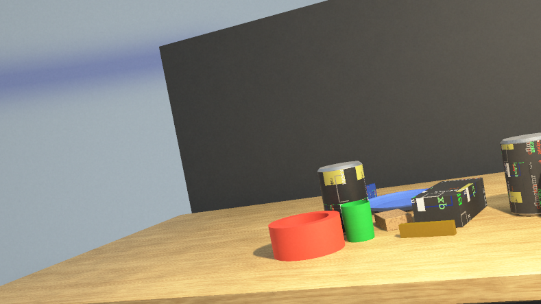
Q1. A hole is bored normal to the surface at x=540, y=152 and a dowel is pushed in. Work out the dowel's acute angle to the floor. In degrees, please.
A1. 0

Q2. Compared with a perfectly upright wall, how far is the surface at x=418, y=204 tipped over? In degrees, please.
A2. 0

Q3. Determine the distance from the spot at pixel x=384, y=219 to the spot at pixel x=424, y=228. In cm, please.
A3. 9

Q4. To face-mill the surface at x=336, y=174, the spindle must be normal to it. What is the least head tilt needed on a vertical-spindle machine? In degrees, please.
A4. 90

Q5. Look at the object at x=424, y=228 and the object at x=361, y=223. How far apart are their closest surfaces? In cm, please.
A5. 5

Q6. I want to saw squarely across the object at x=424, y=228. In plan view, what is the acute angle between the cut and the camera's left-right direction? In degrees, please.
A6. 56

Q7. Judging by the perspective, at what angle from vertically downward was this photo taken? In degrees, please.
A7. 88

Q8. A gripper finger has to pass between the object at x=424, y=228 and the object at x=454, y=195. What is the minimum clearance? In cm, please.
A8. 3

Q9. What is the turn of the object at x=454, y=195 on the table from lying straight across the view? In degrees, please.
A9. 55

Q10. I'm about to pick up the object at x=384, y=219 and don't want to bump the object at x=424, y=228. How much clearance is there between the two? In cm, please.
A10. 5

